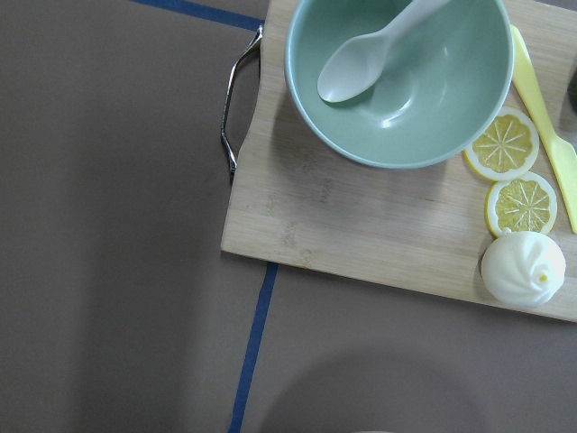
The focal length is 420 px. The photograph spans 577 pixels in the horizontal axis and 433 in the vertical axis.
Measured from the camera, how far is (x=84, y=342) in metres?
0.333

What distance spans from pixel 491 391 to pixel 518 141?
20.7 centimetres

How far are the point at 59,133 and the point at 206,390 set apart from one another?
0.767ft

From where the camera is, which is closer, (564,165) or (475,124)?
(475,124)

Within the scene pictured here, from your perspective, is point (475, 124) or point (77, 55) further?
point (77, 55)

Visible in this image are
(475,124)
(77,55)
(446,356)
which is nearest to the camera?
(475,124)

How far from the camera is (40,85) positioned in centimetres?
32.1

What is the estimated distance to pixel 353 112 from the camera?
0.992 ft

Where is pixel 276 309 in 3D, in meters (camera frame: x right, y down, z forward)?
(-0.011, 0.077, 0.337)

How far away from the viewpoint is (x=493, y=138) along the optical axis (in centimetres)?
33.0

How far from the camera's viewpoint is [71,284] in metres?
0.330

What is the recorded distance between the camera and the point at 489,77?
0.868 feet

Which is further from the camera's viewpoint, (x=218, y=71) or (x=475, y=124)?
(x=218, y=71)

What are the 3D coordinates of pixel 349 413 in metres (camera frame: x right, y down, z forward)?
(0.049, 0.164, 0.344)

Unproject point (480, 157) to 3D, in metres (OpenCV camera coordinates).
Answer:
(0.152, -0.046, 0.330)

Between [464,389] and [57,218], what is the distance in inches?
14.09

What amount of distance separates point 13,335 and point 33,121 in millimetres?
170

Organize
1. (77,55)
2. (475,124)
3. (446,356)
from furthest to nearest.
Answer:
1. (446,356)
2. (77,55)
3. (475,124)

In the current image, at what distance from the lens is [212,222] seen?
33.2 centimetres

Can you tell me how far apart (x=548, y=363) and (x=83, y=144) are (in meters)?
0.418

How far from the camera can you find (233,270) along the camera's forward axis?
1.097ft

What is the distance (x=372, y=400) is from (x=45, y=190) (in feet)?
1.024

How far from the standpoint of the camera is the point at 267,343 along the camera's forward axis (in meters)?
0.338
